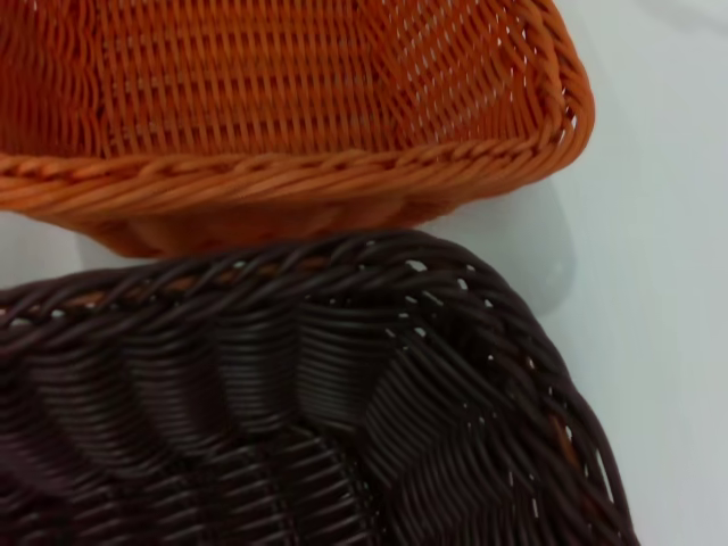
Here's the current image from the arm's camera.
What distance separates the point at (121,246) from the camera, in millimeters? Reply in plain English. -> Relative to the camera, the point at (121,246) sits at a depth of 236 mm.
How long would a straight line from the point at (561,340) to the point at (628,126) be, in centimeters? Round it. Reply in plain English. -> The real-world distance between the point at (561,340) and the point at (628,126) is approximately 13 cm.
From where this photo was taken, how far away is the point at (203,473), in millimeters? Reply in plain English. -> In camera coordinates, the point at (203,473) has a depth of 225 mm.
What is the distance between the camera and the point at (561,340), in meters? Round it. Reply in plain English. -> The point at (561,340) sits 0.29 m from the camera.
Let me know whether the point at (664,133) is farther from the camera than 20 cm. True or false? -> true
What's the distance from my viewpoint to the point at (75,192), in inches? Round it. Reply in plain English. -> The depth of the point at (75,192) is 7 in.
